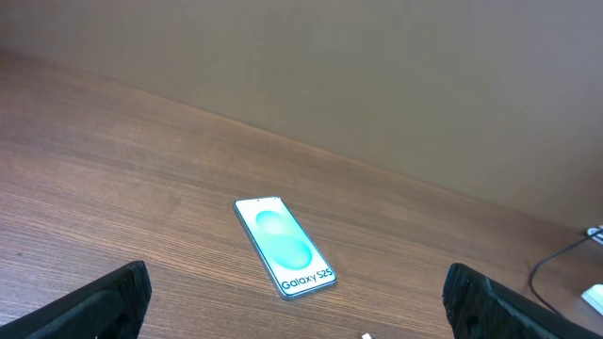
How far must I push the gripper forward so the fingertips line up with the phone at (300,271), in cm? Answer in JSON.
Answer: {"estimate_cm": 17.5}
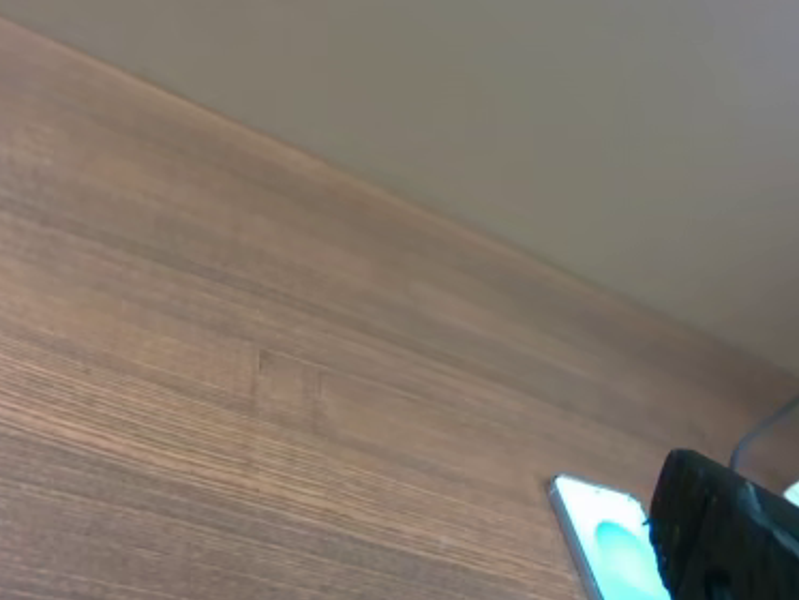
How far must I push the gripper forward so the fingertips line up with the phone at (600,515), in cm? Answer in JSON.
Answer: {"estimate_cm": 21.8}
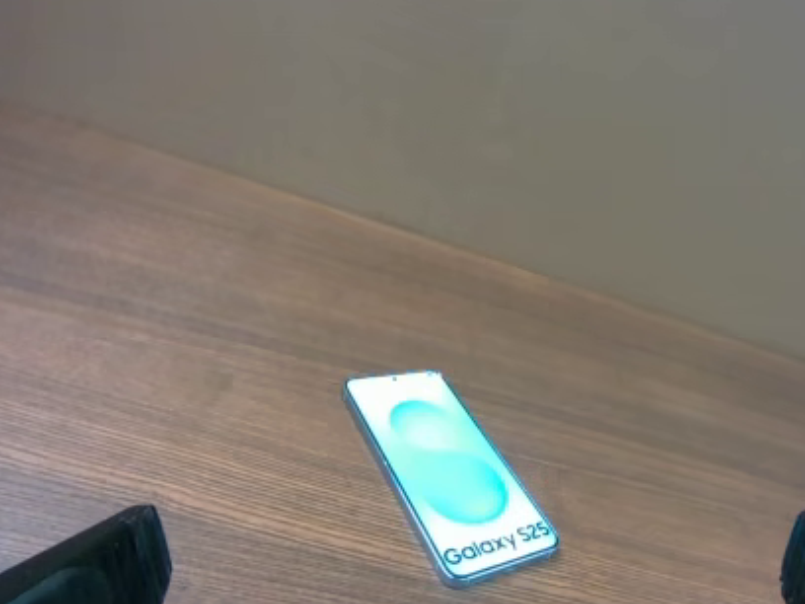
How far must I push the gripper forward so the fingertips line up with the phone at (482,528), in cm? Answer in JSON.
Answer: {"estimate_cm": 17.5}
